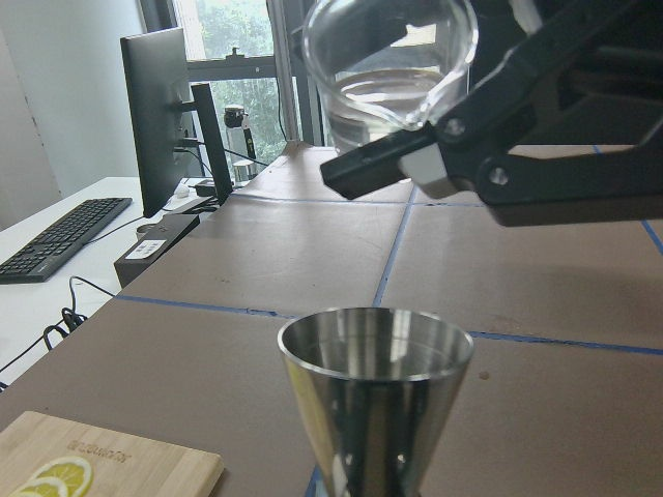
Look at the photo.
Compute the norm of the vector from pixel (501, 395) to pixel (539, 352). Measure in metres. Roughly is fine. roughly 0.09 m
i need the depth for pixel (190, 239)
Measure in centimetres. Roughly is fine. roughly 90 cm
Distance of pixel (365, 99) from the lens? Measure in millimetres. roughly 166 mm
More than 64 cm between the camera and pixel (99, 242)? yes
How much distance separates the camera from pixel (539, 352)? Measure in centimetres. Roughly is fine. roughly 55 cm
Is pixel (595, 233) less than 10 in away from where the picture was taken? no
